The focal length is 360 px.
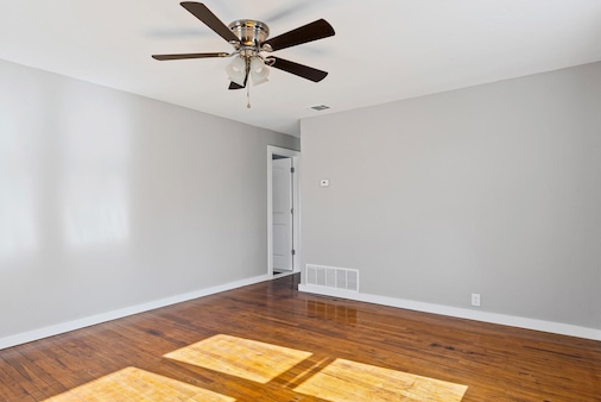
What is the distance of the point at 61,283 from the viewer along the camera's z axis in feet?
11.2

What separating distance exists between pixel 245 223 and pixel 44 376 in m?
3.34

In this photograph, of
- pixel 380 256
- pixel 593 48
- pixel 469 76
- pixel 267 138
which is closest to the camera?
pixel 593 48

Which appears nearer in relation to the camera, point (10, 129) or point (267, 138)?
point (10, 129)

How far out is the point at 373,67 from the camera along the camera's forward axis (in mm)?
3402

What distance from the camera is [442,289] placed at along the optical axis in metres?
4.10

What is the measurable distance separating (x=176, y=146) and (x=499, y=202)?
3772 mm

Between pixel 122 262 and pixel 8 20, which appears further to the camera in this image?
pixel 122 262

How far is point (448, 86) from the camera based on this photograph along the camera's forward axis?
398 cm

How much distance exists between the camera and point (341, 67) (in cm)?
339

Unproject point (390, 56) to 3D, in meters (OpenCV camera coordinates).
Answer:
(0.76, -1.22, 3.17)

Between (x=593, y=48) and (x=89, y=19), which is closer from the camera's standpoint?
(x=89, y=19)

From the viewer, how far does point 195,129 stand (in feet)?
15.8

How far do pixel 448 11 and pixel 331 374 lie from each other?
2624 millimetres

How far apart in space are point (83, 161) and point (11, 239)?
3.25 feet

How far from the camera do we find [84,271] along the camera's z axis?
11.9 feet

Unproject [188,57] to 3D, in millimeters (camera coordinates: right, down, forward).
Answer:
(-760, -961, 2446)

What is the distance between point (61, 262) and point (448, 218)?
4.06 m

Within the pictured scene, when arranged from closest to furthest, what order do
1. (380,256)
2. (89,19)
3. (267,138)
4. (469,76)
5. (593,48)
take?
1. (89,19)
2. (593,48)
3. (469,76)
4. (380,256)
5. (267,138)

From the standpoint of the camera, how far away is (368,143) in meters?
4.68

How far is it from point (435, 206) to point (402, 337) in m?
1.56

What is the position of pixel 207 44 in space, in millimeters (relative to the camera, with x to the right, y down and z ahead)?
(-736, -1220, 2856)

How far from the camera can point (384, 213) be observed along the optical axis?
179 inches
